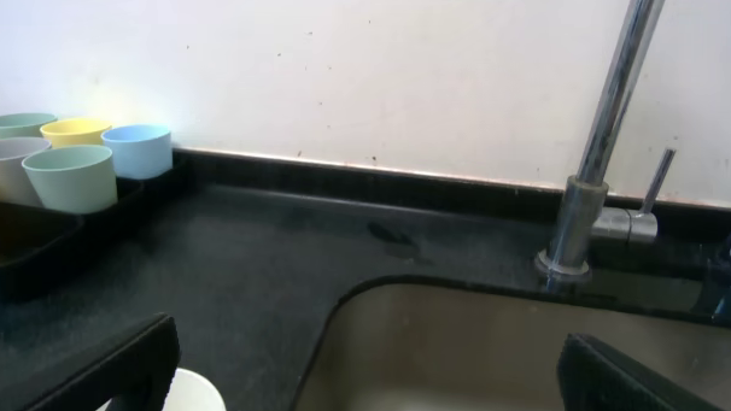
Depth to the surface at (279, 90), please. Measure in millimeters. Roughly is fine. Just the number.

491

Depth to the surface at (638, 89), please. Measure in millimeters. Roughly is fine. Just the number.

424

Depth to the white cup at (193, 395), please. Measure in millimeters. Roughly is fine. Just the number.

255

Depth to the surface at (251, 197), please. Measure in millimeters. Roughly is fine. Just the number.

526

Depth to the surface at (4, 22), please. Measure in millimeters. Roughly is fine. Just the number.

517

